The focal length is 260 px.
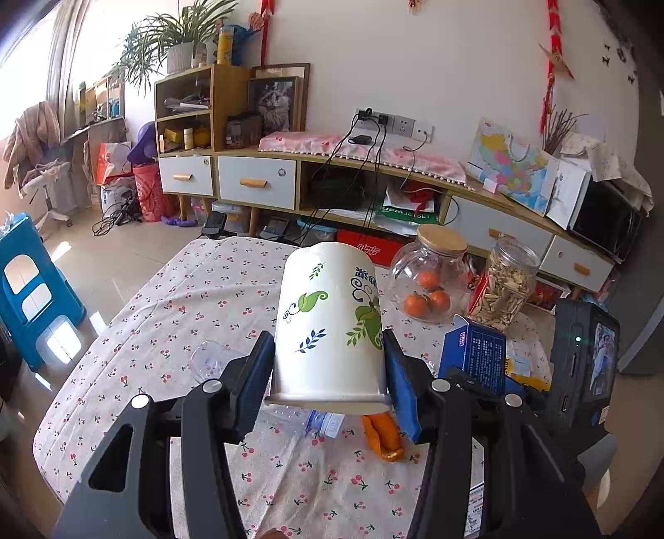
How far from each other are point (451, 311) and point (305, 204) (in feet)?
2.377

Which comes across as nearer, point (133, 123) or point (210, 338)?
point (210, 338)

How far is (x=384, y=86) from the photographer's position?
0.829 meters

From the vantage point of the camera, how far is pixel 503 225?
750mm

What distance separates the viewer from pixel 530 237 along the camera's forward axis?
729mm

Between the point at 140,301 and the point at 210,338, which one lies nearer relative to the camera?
the point at 210,338

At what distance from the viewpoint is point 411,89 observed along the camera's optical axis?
2.634ft

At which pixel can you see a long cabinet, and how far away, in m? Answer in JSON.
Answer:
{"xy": [257, 183], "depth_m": 0.921}

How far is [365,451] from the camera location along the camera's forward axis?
0.221 metres

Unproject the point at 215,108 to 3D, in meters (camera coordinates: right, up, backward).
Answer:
(-0.443, 0.658, -0.789)

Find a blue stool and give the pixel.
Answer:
(33, 286)

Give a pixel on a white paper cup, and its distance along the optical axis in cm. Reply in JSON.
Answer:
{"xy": [328, 324], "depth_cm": 9.9}

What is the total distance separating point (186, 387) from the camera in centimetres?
25.5

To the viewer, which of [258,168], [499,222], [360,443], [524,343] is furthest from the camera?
[258,168]

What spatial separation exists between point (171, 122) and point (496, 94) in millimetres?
1470

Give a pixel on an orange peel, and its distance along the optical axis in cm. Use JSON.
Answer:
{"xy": [384, 435], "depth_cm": 22.3}

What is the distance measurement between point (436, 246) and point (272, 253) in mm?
300

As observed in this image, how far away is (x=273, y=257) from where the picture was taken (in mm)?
479

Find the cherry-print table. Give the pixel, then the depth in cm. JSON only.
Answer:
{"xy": [166, 299], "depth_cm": 36.0}

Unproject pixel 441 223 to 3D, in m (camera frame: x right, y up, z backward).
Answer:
(0.404, 0.179, -0.828)

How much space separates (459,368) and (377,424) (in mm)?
106

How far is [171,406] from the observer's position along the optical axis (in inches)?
2.69
